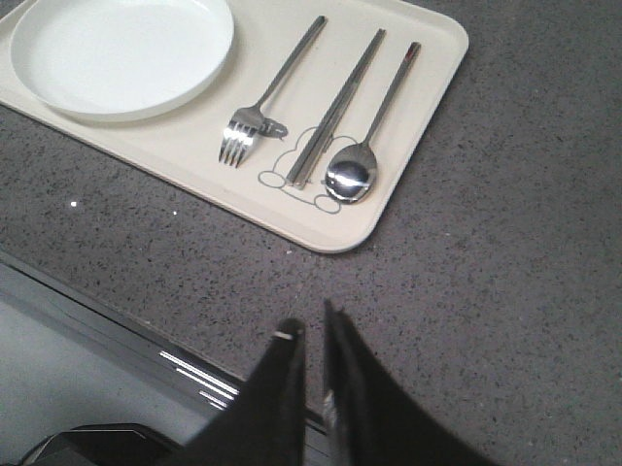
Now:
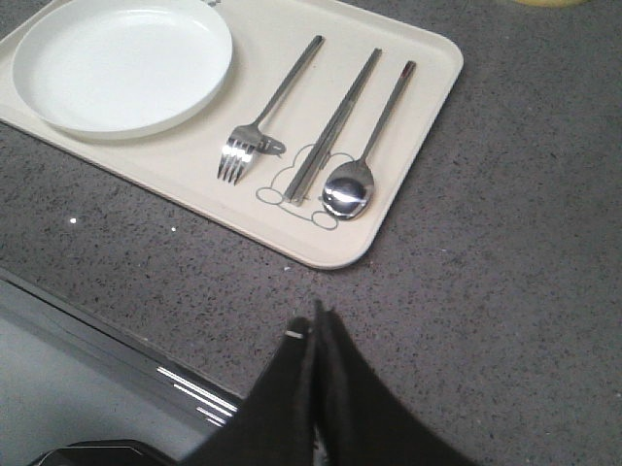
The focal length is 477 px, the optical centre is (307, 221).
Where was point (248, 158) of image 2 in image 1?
[250, 141]
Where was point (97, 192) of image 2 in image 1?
[98, 175]
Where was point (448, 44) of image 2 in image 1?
[454, 25]
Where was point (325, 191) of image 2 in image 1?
[327, 175]
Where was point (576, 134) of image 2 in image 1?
[583, 117]
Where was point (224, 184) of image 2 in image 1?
[225, 168]
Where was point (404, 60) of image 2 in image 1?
[409, 41]
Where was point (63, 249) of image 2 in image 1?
[64, 232]
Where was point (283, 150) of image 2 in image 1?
[285, 133]
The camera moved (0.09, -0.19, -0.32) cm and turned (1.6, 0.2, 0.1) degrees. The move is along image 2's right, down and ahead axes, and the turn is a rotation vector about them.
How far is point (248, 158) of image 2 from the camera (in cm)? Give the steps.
In image 1: (250, 141)
Lens distortion: small
With the camera's turn undone = (250, 141) rotated by (-1.6, -0.2, -0.1) degrees = (248, 155)
Shift in y = 155 - 158 = -3 px, too small to triangulate
Depth: about 37.9 cm
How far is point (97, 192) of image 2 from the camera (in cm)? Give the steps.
In image 1: (98, 175)
Lens distortion: small
With the camera's turn undone = (98, 175) rotated by (-1.6, -0.2, -0.1) degrees = (96, 189)
Shift in y = 189 - 192 = -3 px, too small to triangulate
Depth: about 36.3 cm
